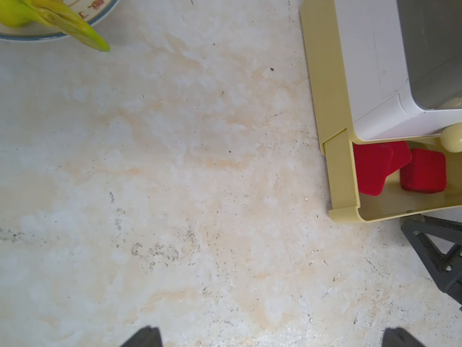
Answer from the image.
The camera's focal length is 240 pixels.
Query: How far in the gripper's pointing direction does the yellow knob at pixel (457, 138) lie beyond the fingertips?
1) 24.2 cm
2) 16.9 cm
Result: 2
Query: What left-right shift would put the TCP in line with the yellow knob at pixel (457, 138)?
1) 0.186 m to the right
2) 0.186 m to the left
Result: 1
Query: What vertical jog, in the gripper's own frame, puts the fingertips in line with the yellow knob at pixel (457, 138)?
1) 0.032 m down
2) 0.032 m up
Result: 2
